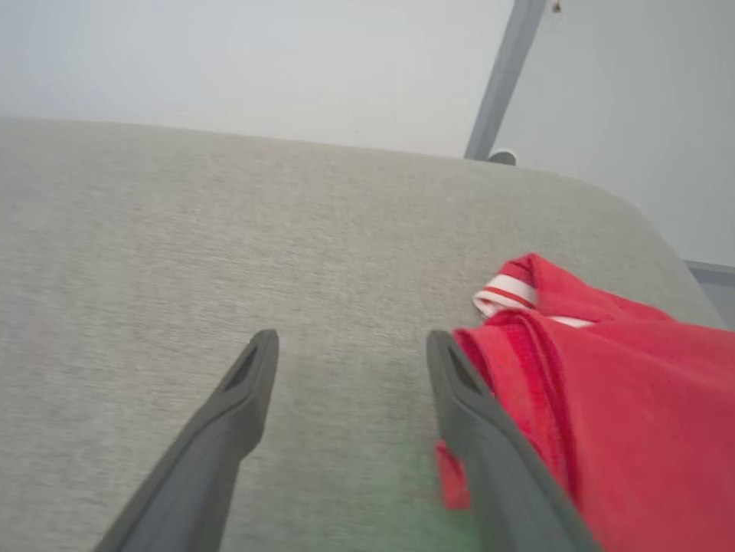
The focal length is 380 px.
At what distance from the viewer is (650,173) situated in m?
0.613

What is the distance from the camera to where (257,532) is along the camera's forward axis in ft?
0.422

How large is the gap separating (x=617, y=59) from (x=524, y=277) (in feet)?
1.496

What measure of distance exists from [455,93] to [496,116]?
0.280 feet

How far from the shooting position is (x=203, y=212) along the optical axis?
0.226 m

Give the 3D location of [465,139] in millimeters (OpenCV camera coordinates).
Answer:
(132, -185, 517)

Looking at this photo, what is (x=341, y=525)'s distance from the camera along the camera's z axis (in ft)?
0.443

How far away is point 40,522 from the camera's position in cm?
11.9

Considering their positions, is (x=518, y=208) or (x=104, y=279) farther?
(x=518, y=208)

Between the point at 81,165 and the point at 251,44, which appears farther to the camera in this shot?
the point at 251,44

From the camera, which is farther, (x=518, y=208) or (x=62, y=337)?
(x=518, y=208)

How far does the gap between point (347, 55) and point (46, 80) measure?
0.386m

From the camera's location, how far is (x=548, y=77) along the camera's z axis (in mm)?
514

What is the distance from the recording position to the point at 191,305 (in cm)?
18.0

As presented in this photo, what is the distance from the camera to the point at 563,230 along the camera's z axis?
11.09 inches

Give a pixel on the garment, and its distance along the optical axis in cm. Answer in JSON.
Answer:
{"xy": [661, 414], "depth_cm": 14.3}

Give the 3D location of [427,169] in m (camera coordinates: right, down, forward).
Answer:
(0.049, -0.087, 0.310)

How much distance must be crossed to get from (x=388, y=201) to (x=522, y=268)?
102mm
